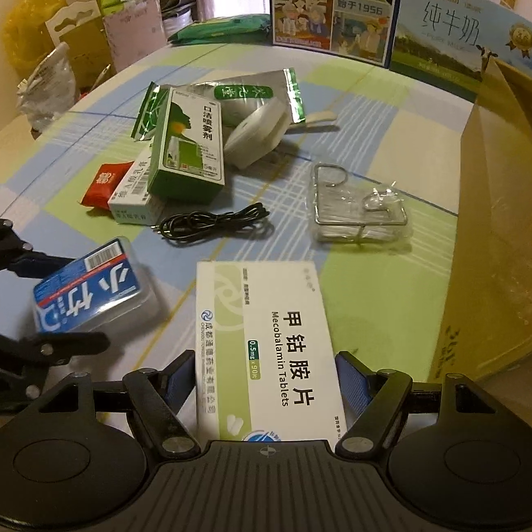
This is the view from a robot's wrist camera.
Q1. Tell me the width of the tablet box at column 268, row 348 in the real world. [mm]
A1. approximately 60 millimeters

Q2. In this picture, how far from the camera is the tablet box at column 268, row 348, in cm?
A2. approximately 13.0 centimeters

